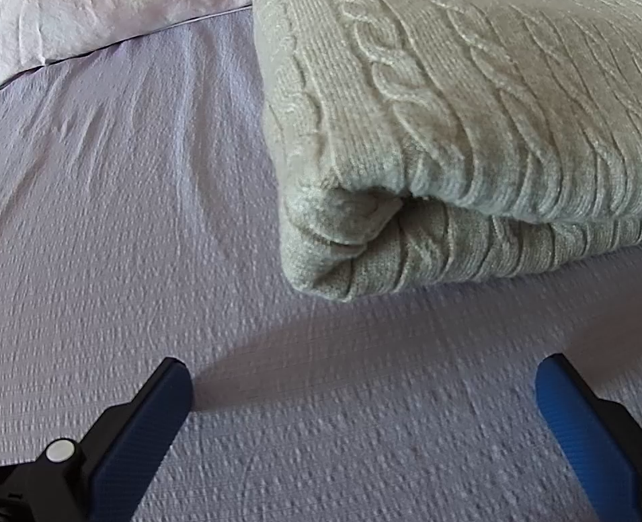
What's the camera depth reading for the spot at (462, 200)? 0.088 meters.
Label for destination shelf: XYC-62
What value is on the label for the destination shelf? The destination shelf label reads XYC-62.
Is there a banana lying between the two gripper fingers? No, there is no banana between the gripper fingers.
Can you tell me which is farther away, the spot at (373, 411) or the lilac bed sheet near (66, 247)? The lilac bed sheet near (66, 247).
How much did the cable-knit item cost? The photo doesn't show a price, so I can't tell how much it cost.
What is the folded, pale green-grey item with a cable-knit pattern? A knitted blanket or throw
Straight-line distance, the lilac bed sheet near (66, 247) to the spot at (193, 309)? 0.069 meters.
